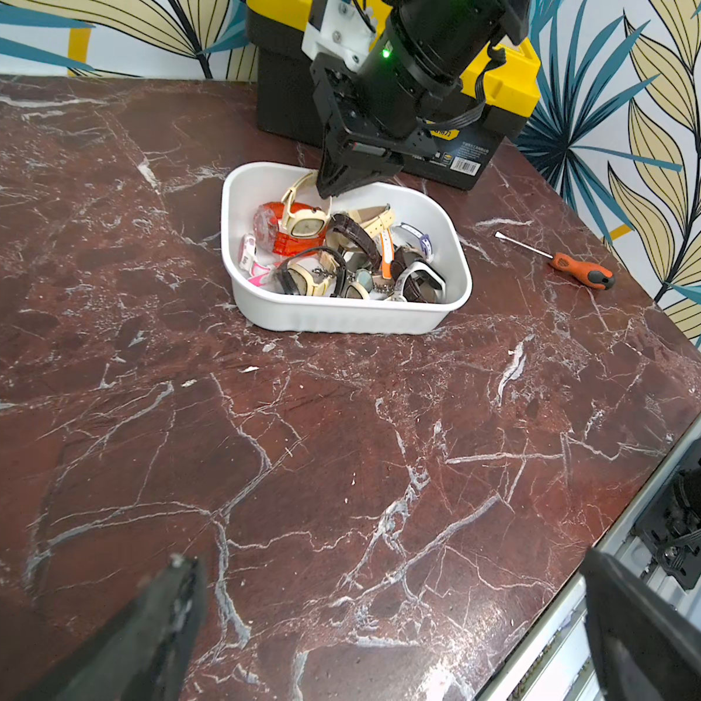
Relative to the gripper's fingertips, the cream watch at column 307, row 224 is positioned 88 mm to the left, 12 mm up and 356 mm forward.
The lateral shift required before the jaws line up with the white storage box at column 349, row 318 is 41 mm to the left.
The along-axis distance from the fingertips to the white storage box at column 349, row 318 works out to 289 mm.
